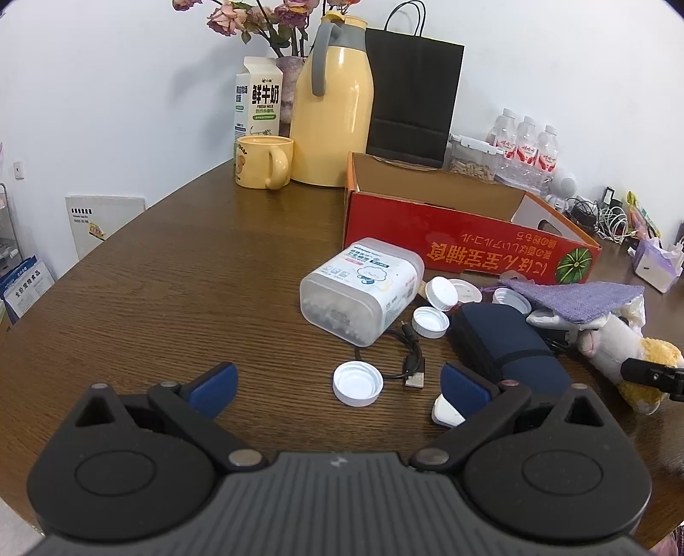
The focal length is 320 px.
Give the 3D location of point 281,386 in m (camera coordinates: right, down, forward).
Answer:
(-0.036, 0.062, 0.189)

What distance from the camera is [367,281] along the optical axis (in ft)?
0.71

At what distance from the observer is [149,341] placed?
0.20 meters

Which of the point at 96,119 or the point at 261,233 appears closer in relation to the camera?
the point at 261,233

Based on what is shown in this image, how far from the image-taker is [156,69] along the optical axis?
623 millimetres

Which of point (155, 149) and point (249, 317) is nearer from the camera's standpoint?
point (249, 317)

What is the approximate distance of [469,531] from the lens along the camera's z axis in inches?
1.47

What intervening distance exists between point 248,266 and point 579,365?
331 mm

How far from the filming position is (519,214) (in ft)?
1.66

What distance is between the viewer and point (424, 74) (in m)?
0.53

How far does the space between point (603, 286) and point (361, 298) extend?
0.777 feet

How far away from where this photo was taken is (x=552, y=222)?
0.41 meters

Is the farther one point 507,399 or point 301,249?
point 301,249

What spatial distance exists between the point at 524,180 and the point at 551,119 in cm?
20.3

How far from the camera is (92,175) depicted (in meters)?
0.80

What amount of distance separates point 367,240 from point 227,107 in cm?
67.1

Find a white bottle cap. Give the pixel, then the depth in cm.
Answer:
(358, 383), 18.8 cm

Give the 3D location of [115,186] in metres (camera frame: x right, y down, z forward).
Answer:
(-0.738, -0.325, 0.822)
